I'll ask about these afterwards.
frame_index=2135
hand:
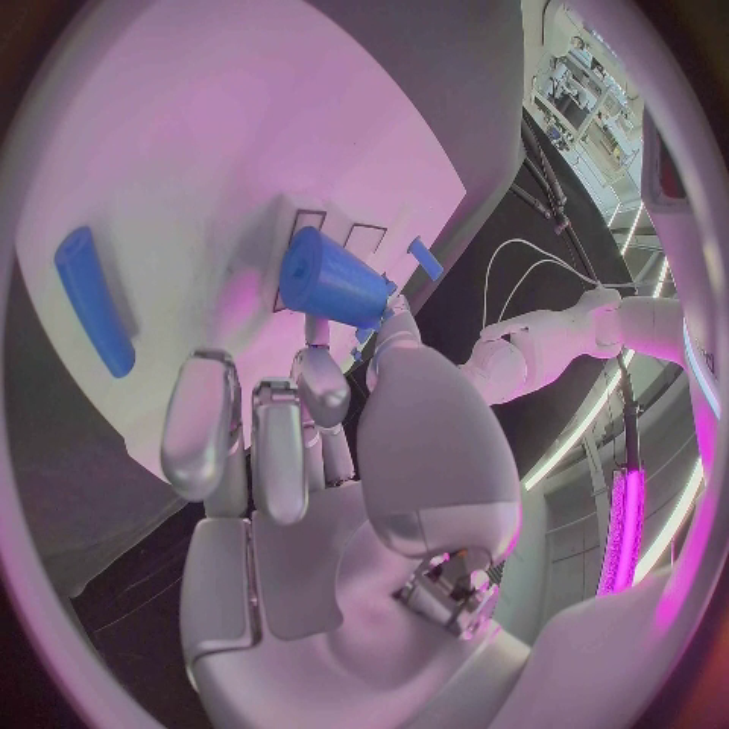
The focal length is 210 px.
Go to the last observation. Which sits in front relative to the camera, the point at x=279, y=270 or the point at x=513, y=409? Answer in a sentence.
Of the two, the point at x=279, y=270 and the point at x=513, y=409, the one nearest the camera is the point at x=279, y=270.
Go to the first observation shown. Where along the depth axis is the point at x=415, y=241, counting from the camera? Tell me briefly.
The scene depth at the point at x=415, y=241 is 20.5 cm.
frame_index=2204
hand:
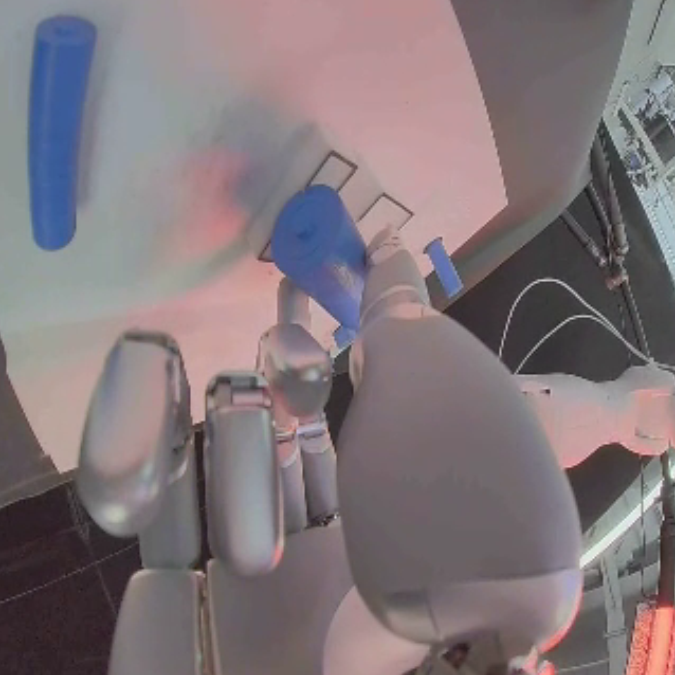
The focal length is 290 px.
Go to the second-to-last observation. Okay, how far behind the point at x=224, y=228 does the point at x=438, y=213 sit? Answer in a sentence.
The depth of the point at x=438, y=213 exceeds that of the point at x=224, y=228 by 15.1 cm.
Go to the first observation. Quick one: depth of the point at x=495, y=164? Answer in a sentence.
Along the camera's viewing axis, the point at x=495, y=164 is 23.2 cm out.
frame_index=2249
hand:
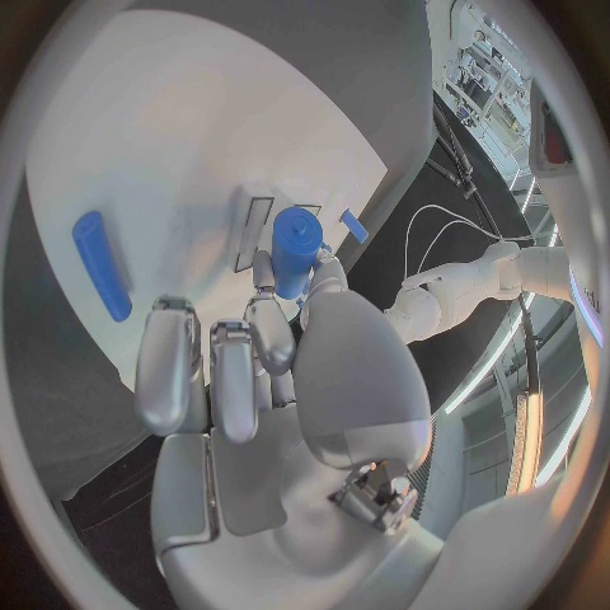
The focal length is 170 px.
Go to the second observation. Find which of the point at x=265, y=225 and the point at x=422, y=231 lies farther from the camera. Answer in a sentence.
Seen from the camera, of the point at x=265, y=225 and the point at x=422, y=231 the further one is the point at x=422, y=231.
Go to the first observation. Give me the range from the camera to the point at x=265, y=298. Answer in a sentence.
The estimated depth of the point at x=265, y=298 from the camera is 11.5 cm.
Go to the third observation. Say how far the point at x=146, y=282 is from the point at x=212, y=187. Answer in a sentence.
The Euclidean distance from the point at x=146, y=282 to the point at x=212, y=187 measures 6.2 cm.
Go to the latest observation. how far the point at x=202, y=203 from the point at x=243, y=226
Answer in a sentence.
distance from the point at x=202, y=203 to the point at x=243, y=226 is roughly 3.0 cm
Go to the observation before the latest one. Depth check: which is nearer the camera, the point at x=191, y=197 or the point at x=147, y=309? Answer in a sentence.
Comparing the point at x=191, y=197 with the point at x=147, y=309, the nearer to the camera is the point at x=191, y=197.
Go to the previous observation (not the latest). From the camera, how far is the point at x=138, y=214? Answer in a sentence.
Judging by eye, the point at x=138, y=214 is 8.6 cm from the camera.
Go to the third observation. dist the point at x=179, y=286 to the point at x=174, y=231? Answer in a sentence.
The distance from the point at x=179, y=286 to the point at x=174, y=231 is 4.0 cm.
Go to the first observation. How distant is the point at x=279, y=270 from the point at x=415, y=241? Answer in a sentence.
The distance separating the point at x=415, y=241 and the point at x=279, y=270 is roughly 16.5 cm.
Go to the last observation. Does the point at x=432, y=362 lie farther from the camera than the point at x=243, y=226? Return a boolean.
true
